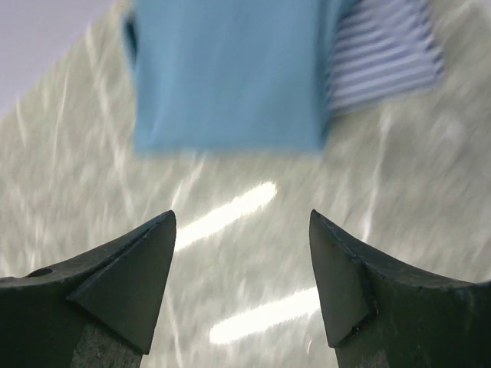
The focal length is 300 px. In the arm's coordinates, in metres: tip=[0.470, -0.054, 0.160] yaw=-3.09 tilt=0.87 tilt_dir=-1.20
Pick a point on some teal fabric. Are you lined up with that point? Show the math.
Teal fabric: at (229, 72)
Going straight down, the gripper lands at: (301, 193)
Offset right in the picture ≈ -0.051 m
Offset up in the picture ≈ 0.104 m
Picture right, in the arm's axes = (cos(yaw), sin(yaw)) = (cos(-3.09), sin(-3.09)) = (-0.999, -0.052)
Picture up, in the arm's axes = (-sin(yaw), cos(yaw)) = (0.052, -0.999)
Move = offset right × picture right + offset up × picture up = -0.051 × (-0.999, -0.052) + 0.104 × (0.052, -0.999) = (0.056, -0.101) m
Target = tip + move = (0.470, -0.054) + (0.056, -0.101) = (0.526, -0.155) m
Distance to move = √(0.056² + (-0.101)²) = 0.115 m
Lined up (within 0.02 m)? 0.115 ≥ 0.02, so no
